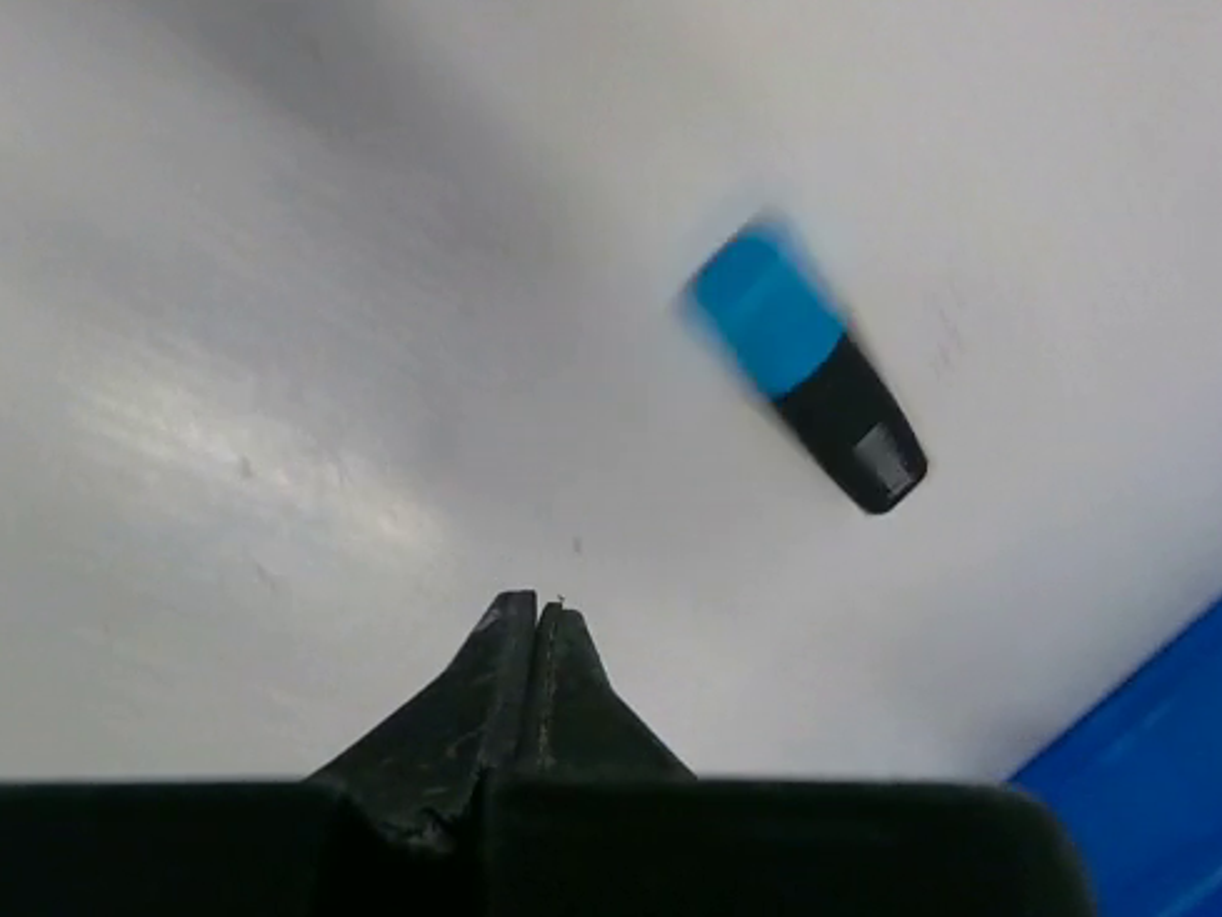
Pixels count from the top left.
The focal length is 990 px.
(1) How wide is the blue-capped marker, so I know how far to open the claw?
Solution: Looks like 1.0 inches.
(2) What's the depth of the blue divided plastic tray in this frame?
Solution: I'd estimate 16.7 inches.
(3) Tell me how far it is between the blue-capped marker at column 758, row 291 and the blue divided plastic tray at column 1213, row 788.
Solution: ~14.0 inches
